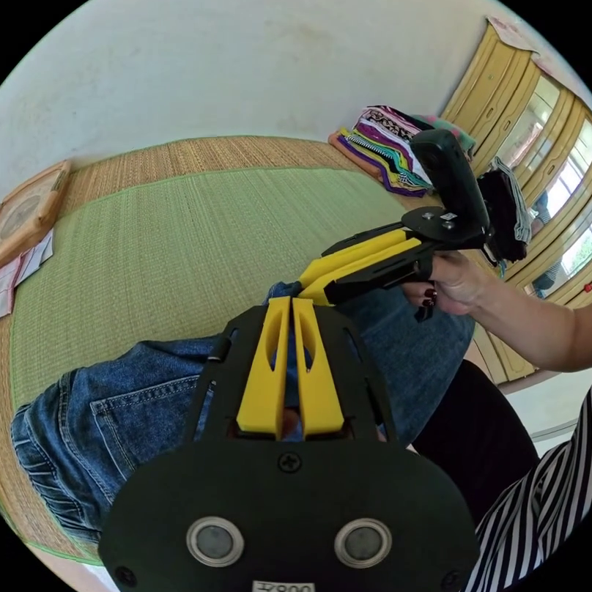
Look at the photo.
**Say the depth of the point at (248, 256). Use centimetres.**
About 53.9 centimetres

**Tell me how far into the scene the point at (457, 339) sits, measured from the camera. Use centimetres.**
About 54.4 centimetres

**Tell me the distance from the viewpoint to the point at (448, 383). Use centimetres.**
About 45.2 centimetres

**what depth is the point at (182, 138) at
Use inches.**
About 31.1 inches

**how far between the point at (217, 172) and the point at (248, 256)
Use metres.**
About 0.456 metres

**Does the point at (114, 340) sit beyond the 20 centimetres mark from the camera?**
Yes

